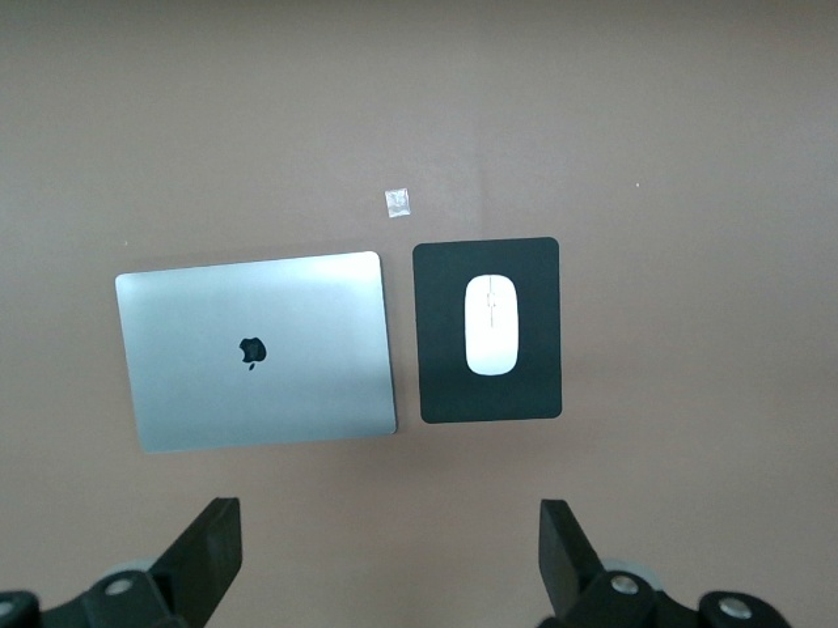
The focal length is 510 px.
- Swinging the camera right or left: which one points it more away from the laptop?
- right
- At the same range, which of the laptop or the mouse would return more points to a depth camera?
- the laptop
- Which half of the photo could you skip when looking for the laptop, right or left?
- right
- If someone subtracted the length of the laptop from the length of the mouse and got a positive number, did they make an error?
- yes
